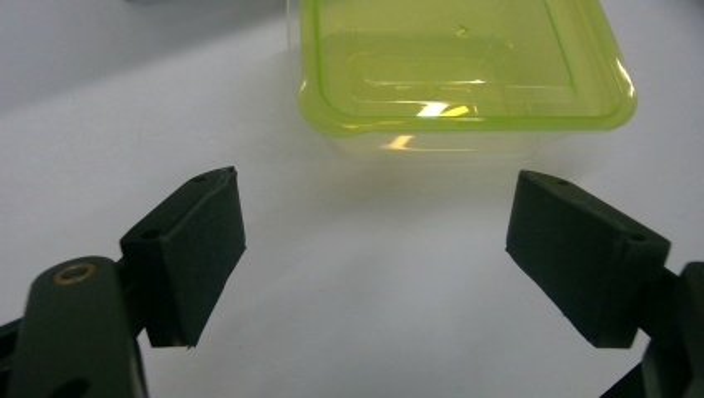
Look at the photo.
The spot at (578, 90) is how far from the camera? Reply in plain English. Roughly 0.167m.
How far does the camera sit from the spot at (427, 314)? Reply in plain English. Estimated at 0.166m.
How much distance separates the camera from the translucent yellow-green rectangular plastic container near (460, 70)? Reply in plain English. Maybe 0.221m.
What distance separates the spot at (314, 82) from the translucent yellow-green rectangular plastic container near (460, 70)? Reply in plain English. That's roughly 0.117m.
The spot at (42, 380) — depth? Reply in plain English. The depth is 0.048m.
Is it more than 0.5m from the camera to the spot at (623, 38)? No.
